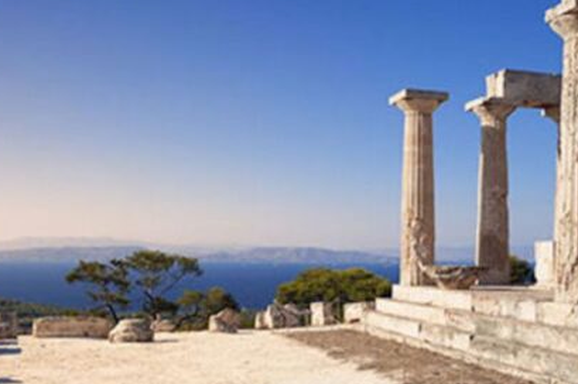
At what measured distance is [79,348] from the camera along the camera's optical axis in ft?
59.8

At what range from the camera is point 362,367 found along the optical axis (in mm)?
13825

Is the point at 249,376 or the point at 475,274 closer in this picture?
the point at 249,376

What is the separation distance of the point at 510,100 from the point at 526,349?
29.4 ft

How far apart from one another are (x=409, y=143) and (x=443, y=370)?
8.00m

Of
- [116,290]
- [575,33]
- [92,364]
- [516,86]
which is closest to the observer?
[575,33]

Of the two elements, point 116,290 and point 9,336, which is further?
point 116,290

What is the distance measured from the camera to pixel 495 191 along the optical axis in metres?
19.6

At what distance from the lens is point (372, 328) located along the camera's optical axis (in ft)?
61.4

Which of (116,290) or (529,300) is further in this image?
(116,290)

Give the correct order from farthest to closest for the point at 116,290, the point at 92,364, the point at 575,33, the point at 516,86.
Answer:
the point at 116,290 > the point at 516,86 > the point at 92,364 > the point at 575,33

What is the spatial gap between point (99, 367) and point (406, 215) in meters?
8.63

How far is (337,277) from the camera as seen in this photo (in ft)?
126

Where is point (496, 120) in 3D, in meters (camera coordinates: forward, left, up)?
(19.42, -5.43, 1.87)

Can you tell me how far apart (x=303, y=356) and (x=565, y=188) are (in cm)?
651

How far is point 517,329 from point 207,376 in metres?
5.67

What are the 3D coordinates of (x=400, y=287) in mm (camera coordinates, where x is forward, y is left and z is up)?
(19153, -2875, -2459)

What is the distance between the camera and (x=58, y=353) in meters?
17.3

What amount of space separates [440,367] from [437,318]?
2692 mm

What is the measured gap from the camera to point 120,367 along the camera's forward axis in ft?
49.7

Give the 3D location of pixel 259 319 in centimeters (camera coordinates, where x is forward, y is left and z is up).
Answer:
(2271, 88, -386)

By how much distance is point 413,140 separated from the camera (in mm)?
19489

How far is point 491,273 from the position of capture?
1972 centimetres
